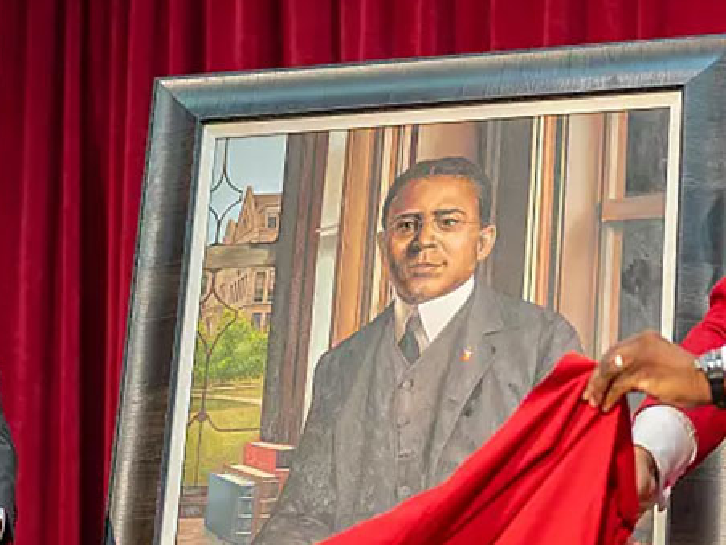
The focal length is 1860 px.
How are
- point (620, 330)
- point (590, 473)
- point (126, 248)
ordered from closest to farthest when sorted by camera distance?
point (590, 473), point (620, 330), point (126, 248)

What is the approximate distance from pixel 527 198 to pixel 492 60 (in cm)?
27

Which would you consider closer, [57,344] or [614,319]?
[614,319]

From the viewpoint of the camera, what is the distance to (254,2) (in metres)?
4.04

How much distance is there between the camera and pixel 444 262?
317cm

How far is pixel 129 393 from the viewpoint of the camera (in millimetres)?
3255

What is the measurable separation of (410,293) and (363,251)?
0.43ft

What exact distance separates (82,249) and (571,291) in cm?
141

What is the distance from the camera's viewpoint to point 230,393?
3210 mm

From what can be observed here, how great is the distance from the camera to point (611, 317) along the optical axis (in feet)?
9.92

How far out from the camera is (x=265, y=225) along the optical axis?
131 inches

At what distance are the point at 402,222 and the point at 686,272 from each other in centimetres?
52

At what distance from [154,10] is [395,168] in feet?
3.55

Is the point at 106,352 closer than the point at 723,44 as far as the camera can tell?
No

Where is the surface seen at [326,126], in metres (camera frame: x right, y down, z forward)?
(-0.06, -0.26, 3.34)

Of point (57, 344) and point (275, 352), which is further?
point (57, 344)

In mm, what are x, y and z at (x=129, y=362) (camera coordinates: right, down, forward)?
(-413, 159, 3280)

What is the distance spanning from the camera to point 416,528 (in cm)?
237

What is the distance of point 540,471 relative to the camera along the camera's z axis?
241 cm

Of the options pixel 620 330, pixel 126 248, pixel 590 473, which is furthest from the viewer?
pixel 126 248

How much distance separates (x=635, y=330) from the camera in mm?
2981

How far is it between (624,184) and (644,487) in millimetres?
758

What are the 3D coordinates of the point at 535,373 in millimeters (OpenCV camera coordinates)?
(283, 165, 3030)
